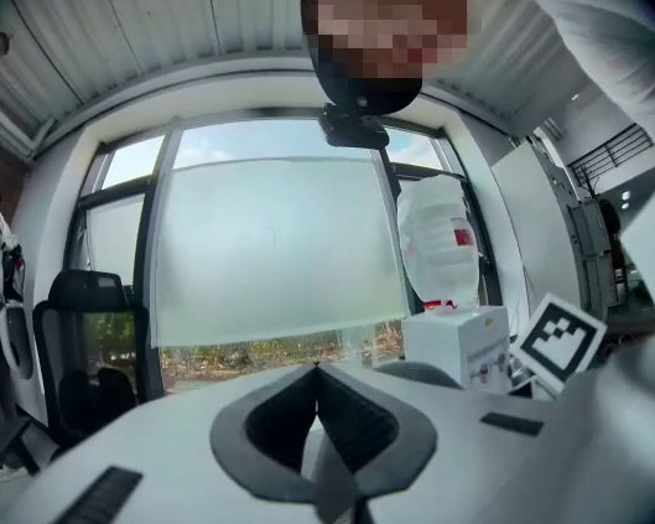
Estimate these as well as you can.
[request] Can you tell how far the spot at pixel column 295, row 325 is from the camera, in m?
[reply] 1.014 m.
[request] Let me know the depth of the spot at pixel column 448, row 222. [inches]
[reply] 22.0 in.
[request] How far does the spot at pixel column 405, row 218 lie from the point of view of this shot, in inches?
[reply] 25.4 in.
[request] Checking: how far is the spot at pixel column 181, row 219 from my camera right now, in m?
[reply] 1.019 m.
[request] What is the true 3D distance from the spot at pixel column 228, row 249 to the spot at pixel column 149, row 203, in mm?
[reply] 687 mm.
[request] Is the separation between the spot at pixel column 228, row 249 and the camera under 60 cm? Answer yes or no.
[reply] No.
